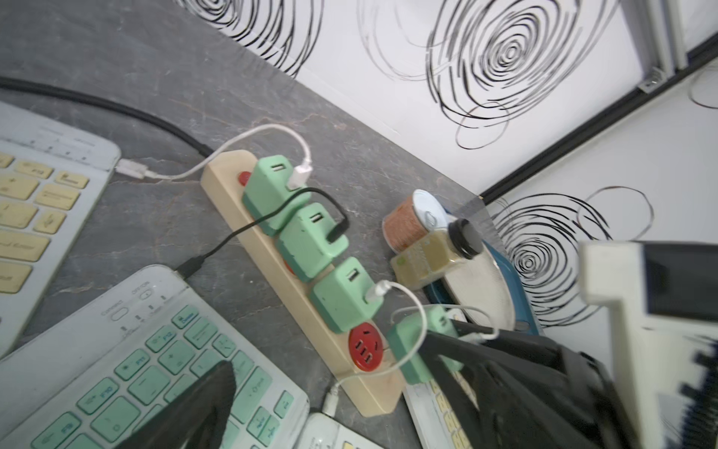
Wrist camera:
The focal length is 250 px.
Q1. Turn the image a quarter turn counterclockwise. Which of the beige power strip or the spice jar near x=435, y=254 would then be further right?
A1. the beige power strip

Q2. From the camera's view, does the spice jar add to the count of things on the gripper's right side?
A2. yes

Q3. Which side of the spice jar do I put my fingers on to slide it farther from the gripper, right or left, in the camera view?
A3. left

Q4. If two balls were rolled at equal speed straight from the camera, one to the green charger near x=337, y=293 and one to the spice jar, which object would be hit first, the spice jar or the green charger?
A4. the green charger

